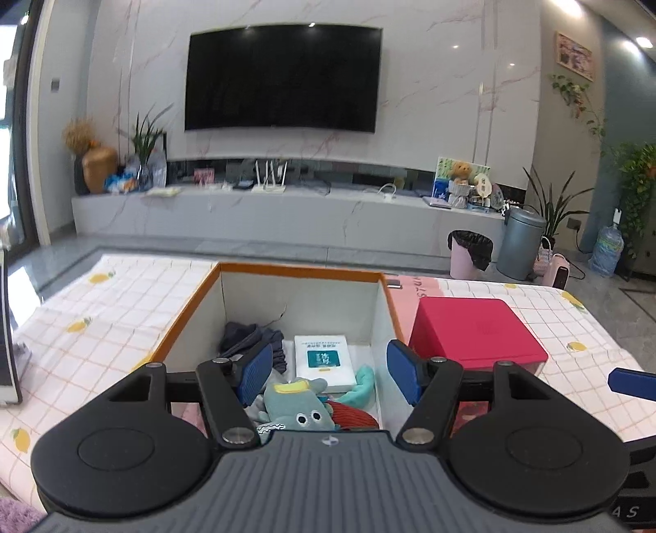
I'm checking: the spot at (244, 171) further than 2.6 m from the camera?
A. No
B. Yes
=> A
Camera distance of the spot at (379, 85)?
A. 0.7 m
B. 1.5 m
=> B
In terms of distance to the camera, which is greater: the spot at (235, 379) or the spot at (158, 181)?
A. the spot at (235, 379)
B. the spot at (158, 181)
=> B
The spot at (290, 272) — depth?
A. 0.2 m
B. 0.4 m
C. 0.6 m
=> B
